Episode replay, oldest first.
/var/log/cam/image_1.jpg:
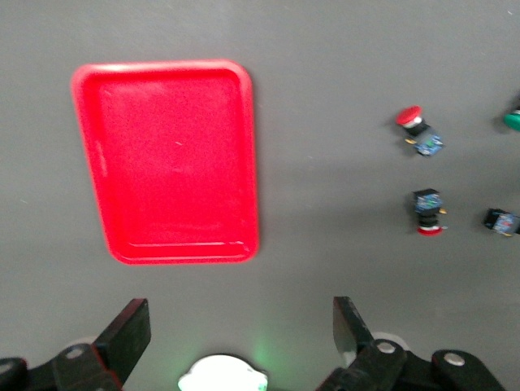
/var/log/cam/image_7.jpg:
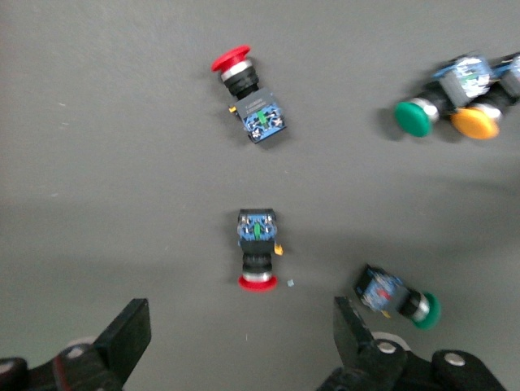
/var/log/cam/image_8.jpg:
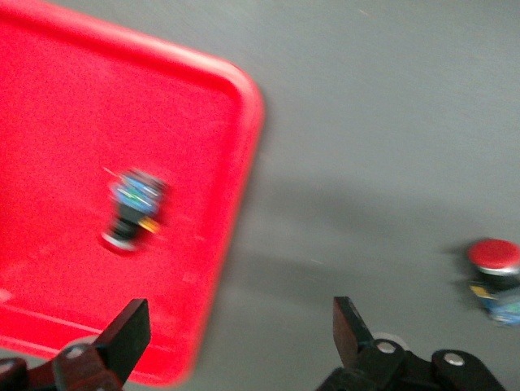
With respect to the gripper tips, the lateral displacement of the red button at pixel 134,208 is 10.5 cm left.
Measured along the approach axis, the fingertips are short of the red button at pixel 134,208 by 12.3 cm.
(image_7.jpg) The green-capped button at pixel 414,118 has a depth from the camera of 28.7 cm.
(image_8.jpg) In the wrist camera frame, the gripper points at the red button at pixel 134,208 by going up.
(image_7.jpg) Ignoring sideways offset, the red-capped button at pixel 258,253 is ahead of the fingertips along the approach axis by 13.7 cm.
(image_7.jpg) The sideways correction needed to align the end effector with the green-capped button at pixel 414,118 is 15.0 cm right.
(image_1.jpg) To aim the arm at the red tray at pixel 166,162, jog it 15.2 cm left and 9.1 cm up.
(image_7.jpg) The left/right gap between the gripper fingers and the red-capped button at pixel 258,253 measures 0.6 cm right.
